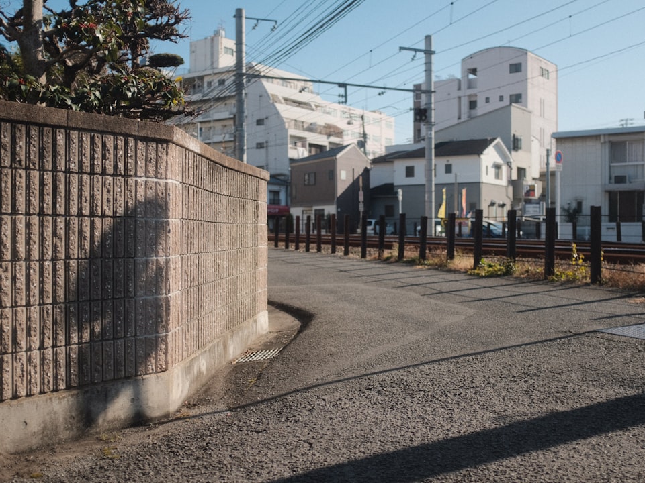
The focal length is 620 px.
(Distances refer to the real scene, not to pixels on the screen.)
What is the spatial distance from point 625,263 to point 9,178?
1261cm

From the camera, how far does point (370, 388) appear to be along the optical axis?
482 centimetres

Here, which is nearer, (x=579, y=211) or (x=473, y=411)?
(x=473, y=411)

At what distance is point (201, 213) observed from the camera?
16.9ft

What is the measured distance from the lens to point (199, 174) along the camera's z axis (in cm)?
511

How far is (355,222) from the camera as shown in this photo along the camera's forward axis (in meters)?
56.2

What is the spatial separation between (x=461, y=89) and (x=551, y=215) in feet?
189

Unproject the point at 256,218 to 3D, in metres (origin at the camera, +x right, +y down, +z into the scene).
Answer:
(-0.78, -0.28, 7.43)

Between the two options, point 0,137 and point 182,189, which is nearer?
point 0,137

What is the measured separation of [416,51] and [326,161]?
99.7ft

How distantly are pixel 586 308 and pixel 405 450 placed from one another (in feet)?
18.4

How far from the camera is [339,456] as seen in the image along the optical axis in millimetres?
3507

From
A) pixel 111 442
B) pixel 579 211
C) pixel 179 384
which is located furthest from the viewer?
pixel 579 211

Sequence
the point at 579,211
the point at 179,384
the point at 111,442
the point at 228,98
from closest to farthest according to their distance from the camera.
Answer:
the point at 111,442 → the point at 179,384 → the point at 579,211 → the point at 228,98

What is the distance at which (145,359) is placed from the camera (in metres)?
4.23

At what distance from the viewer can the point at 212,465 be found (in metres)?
3.45

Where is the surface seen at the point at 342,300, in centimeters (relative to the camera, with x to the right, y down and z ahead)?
(33, 94, 982)

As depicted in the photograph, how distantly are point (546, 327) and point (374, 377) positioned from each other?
2.80 metres

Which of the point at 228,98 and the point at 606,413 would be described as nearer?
the point at 606,413

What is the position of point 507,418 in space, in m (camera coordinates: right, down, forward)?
(1.20, 1.15, 3.99)

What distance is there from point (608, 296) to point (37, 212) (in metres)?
8.45

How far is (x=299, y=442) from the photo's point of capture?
3760 millimetres

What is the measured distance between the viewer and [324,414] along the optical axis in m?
4.27
